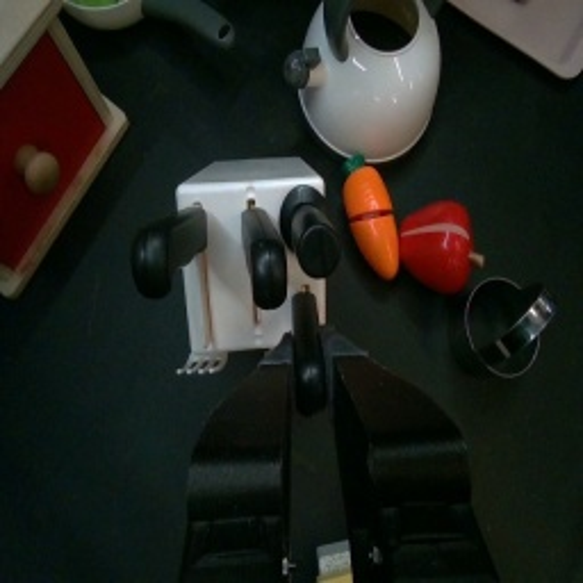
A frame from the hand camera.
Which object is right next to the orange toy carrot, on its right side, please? A red toy vegetable or fruit
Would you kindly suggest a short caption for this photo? Gripper above a toy kitchen set
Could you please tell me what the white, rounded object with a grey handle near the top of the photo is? A toy kettle
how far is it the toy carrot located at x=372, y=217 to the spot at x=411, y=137 Best guess: 66 mm.
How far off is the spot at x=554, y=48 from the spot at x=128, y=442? Roughly 454 mm in a straight line.
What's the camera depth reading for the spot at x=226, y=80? About 316 mm from the camera.
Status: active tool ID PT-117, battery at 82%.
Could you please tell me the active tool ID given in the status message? PT-117
